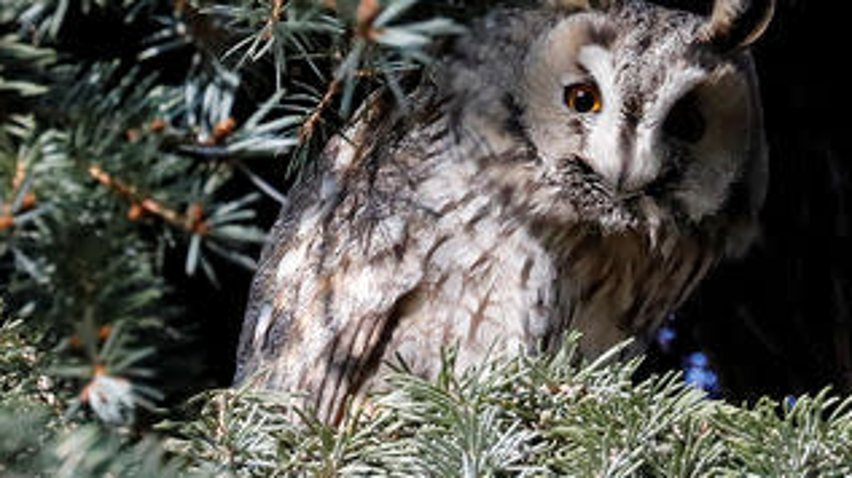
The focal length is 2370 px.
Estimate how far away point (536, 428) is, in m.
0.717
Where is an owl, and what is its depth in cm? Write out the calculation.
Pixel: (522, 192)
Edges: (237, 369), (770, 14)
Size in pixels = sqrt((770 - 237)**2 + (369 - 14)**2) = 640 px
Physical size ~ 24.0 cm
Depth = focal length * physical size / size in pixels = 2370 * 24.0 / 640 = 88.9 cm
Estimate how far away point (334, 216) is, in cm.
91.8
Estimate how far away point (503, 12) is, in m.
0.898
